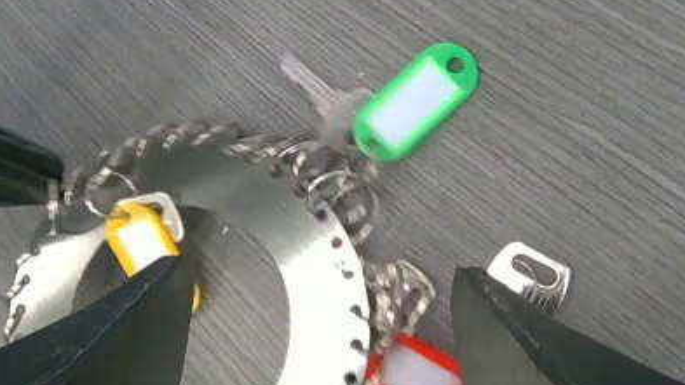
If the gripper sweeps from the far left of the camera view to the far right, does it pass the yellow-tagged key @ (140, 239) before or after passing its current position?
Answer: Before.
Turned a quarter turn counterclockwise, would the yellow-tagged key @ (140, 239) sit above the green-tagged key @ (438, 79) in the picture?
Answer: No.
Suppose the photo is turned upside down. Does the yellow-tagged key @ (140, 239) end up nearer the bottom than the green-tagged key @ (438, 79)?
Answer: No.
